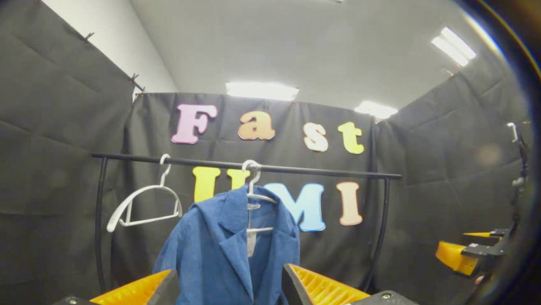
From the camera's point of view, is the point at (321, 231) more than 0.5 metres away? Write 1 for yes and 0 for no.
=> 1
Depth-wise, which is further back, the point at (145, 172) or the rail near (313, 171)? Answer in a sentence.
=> It would be the point at (145, 172).
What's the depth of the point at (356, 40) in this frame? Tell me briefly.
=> 2.02 metres.
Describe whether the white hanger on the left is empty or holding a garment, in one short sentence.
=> The white hanger on the left is empty.
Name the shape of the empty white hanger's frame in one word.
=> Triangular
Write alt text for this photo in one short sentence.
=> A blue jacket and an empty white hanger hang from a dark rail in front of black cloth with colorful letters.
